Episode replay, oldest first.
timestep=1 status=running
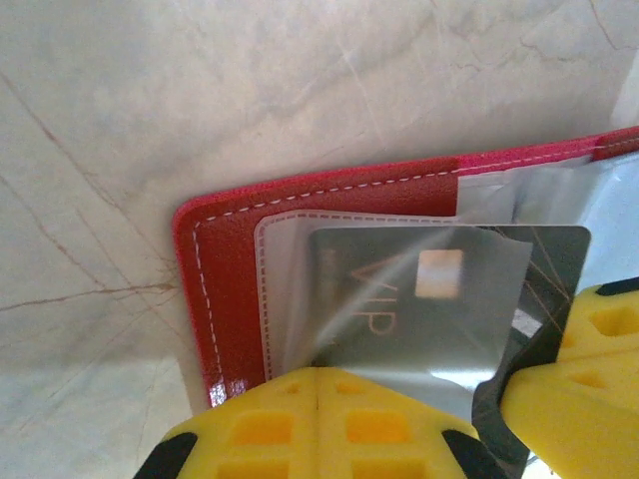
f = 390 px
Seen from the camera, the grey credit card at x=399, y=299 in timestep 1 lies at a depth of 83 mm.
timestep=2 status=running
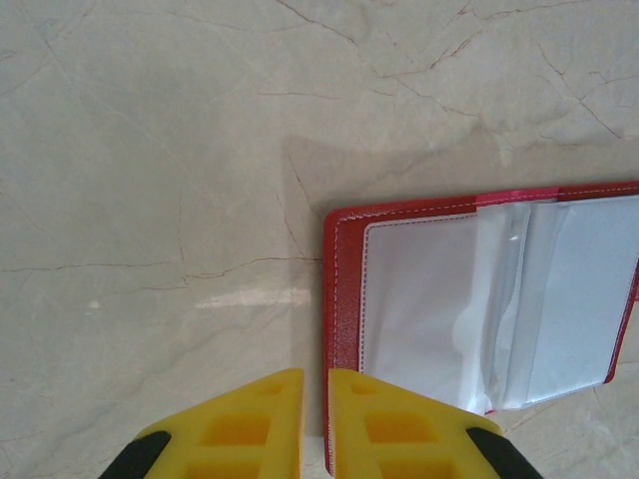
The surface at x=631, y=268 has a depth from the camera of 180 mm.
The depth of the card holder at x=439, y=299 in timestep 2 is 144 mm.
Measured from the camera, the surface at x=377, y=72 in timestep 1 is 73 mm away.
